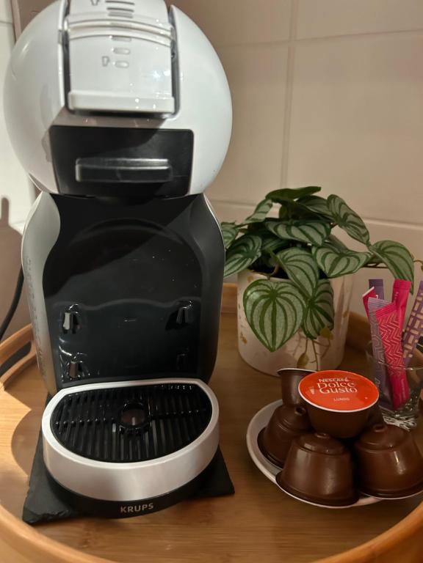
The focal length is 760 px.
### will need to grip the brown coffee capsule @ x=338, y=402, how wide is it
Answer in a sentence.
Edge to edge, the brown coffee capsule @ x=338, y=402 spans 2.0 inches.

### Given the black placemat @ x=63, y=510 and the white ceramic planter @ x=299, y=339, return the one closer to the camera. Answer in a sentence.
From the camera's viewpoint, the closer of the black placemat @ x=63, y=510 and the white ceramic planter @ x=299, y=339 is the black placemat.

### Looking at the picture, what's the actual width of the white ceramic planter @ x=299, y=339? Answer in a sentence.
The white ceramic planter @ x=299, y=339 has a width of 3.6 inches.

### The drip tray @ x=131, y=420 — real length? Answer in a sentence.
The object referred to as the drip tray @ x=131, y=420 is roughly 4.3 inches long.

